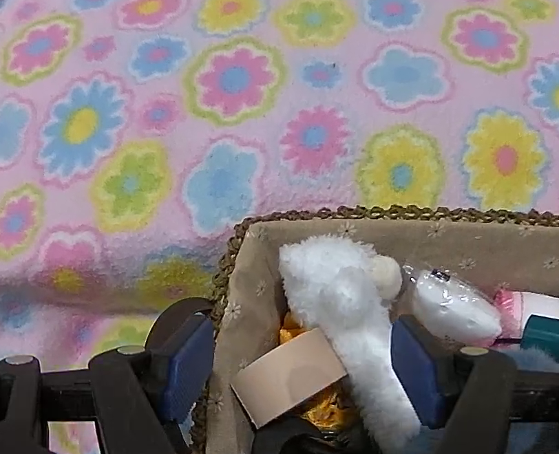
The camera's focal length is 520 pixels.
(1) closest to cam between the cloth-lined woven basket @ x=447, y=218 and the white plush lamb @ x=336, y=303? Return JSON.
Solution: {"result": "white plush lamb"}
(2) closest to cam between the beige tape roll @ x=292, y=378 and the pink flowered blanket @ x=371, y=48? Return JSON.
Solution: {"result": "beige tape roll"}
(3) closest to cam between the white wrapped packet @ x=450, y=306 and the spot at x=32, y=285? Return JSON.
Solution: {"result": "white wrapped packet @ x=450, y=306"}
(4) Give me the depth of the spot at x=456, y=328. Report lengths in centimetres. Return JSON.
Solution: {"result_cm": 24.2}
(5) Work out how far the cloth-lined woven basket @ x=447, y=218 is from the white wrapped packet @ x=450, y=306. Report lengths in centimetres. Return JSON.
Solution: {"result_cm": 4.8}
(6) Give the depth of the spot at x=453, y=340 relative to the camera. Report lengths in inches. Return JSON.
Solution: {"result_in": 9.7}
